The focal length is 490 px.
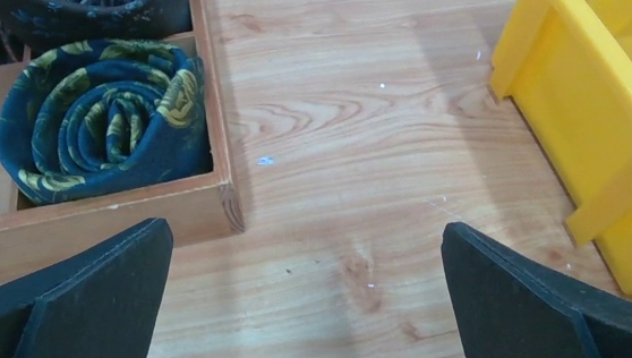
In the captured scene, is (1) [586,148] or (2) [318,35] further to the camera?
(2) [318,35]

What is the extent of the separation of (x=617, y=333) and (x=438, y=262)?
162 millimetres

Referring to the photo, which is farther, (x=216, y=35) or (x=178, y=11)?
(x=216, y=35)

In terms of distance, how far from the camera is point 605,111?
0.659 ft

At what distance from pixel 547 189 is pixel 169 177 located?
183 millimetres

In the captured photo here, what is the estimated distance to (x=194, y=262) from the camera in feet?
0.75

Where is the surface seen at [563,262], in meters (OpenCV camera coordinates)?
(0.114, 0.038, 0.229)

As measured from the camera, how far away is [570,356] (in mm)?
80

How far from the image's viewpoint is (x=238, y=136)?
266mm

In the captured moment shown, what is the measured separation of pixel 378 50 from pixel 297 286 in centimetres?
15.5

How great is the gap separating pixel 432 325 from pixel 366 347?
0.099 ft

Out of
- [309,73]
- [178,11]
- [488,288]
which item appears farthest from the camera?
[309,73]

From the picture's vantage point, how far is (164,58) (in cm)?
22.7

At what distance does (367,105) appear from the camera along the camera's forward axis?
276mm

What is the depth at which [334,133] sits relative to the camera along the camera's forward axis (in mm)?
267

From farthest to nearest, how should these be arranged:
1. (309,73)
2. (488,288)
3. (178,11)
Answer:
(309,73)
(178,11)
(488,288)

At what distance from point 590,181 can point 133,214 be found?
200 millimetres

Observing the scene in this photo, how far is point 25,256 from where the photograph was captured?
210 mm

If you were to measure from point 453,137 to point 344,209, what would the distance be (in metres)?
0.07

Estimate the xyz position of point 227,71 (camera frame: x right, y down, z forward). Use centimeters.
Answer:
(-5.3, -6.4, 29.0)

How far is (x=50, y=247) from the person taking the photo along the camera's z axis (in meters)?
0.21

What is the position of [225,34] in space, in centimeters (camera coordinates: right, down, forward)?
(-5.7, -9.1, 30.6)

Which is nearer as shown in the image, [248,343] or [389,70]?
[248,343]
